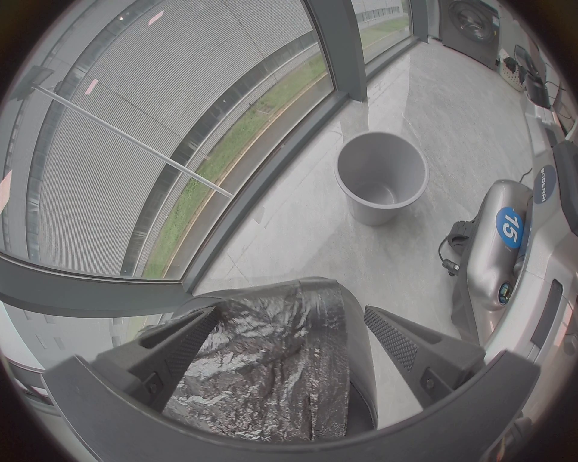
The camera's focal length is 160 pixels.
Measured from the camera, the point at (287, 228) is 608 mm away.
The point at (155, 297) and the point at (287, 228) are 651 mm apart.
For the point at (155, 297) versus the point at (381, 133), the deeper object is the point at (155, 297).
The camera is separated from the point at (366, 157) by 394 mm.
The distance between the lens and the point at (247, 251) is 644 mm.
